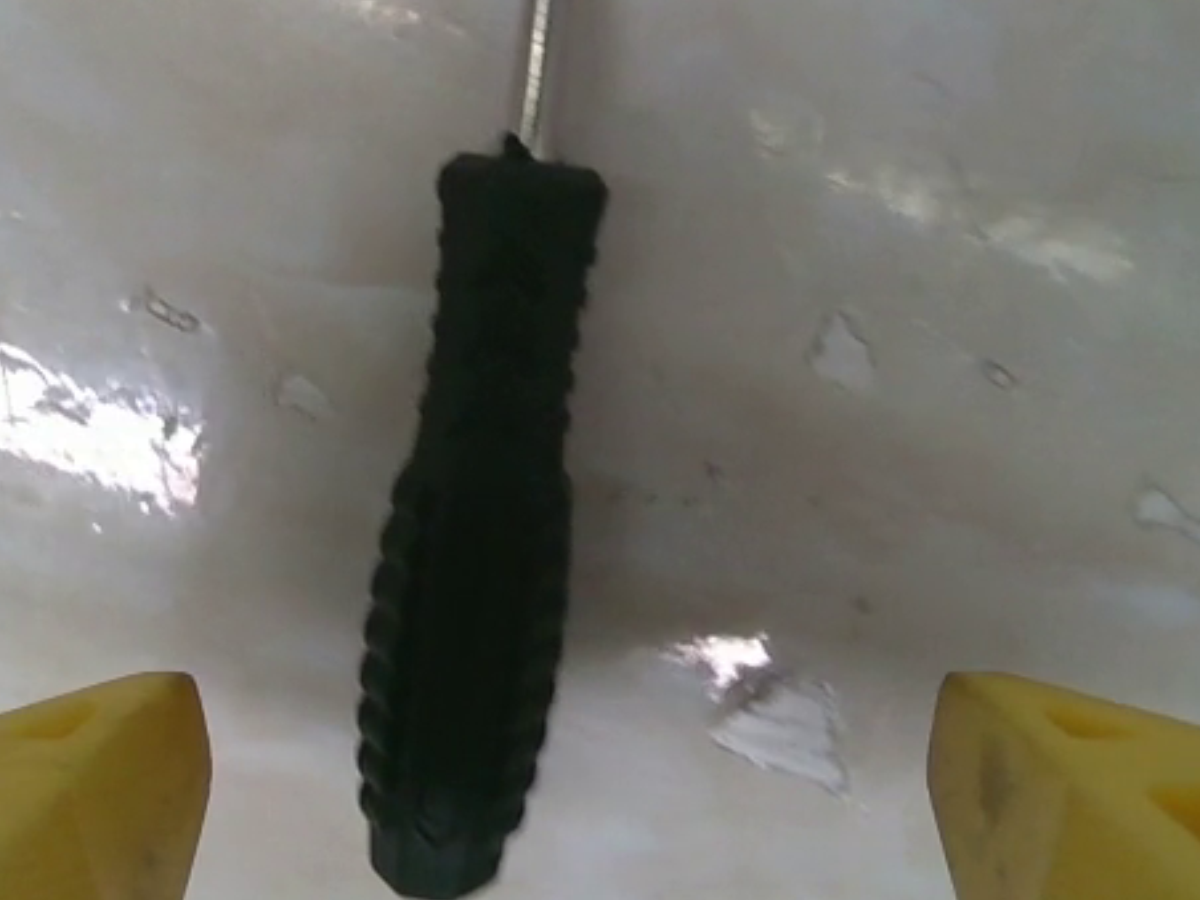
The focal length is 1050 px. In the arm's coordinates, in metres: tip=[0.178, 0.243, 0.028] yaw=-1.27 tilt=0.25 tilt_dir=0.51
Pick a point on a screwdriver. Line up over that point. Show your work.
Screwdriver: at (481, 484)
Going straight down, the gripper lands at: (575, 665)
Error right in the picture ≈ -0.008 m
Error up in the picture ≈ 0.020 m
Picture right, in the arm's axes = (cos(yaw), sin(yaw)) = (cos(-1.27), sin(-1.27)) = (0.296, -0.955)
Picture up, in the arm's axes = (-sin(yaw), cos(yaw)) = (0.955, 0.296)
Move = error right * picture right + error up * picture up = -0.008 * (0.296, -0.955) + 0.020 * (0.955, 0.296) = (0.017, 0.014) m
Target = tip + move = (0.178, 0.243) + (0.017, 0.014) = (0.195, 0.257) m
Length of the move = sqrt(0.017^2 + 0.014^2) = 0.022 m
Lined up before moving (within 0.02 m)? 0.022 >= 0.02, so no
